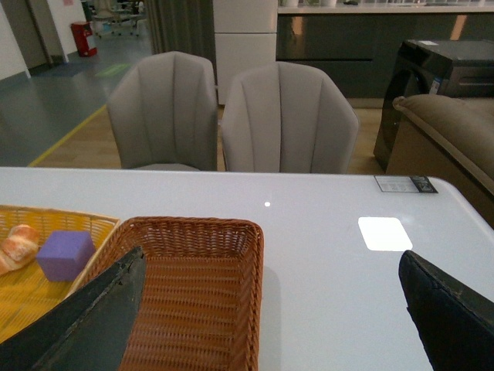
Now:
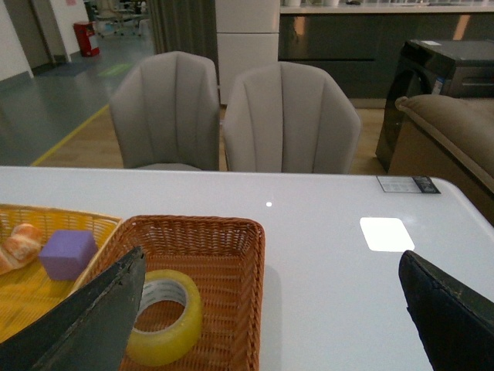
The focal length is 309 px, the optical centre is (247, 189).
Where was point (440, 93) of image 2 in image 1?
[437, 92]
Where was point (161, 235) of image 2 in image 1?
[159, 236]
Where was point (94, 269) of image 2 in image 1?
[91, 271]
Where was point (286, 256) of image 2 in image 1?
[285, 256]
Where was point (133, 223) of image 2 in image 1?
[131, 225]
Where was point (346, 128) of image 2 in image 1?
[344, 128]
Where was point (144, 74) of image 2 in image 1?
[142, 74]
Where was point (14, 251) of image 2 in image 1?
[11, 252]
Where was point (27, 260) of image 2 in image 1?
[24, 261]
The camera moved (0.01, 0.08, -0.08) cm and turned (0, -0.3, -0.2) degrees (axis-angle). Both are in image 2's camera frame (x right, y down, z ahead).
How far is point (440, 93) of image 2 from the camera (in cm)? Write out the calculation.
Match in image 1: (437, 92)
Lens distortion: small
Without the rotation = (437, 92) rotated by (0, 0.3, 0.2) degrees = (440, 92)
Parallax in y = 92 - 93 = -1 px, too small to triangulate
Estimated depth: about 164.0 cm
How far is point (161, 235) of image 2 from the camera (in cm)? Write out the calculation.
Match in image 1: (159, 236)
Lens distortion: small
Without the rotation = (159, 236) rotated by (0, 0.3, 0.2) degrees = (161, 236)
Parallax in y = 236 - 235 = 1 px, too small to triangulate
Estimated depth: about 54.9 cm
